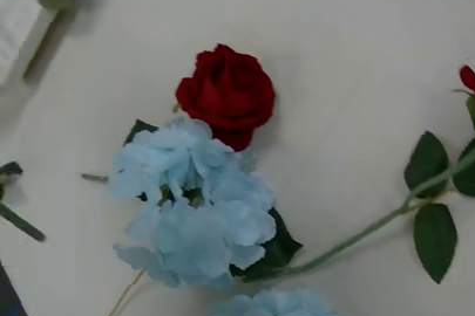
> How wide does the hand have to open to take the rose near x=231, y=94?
8.0 cm
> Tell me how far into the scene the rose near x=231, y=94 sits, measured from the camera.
41.7 cm
